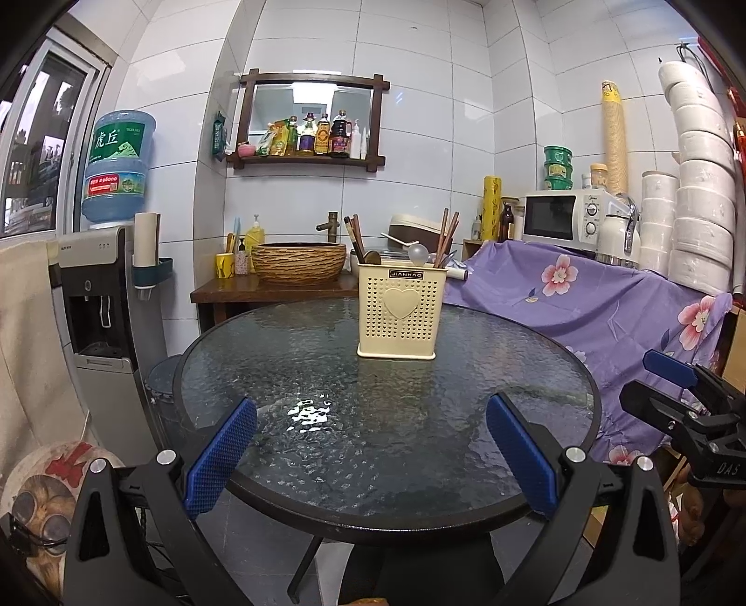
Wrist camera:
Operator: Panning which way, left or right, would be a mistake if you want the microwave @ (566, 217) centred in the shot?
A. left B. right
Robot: A. left
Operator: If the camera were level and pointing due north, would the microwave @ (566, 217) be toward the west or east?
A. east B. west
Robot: A. east
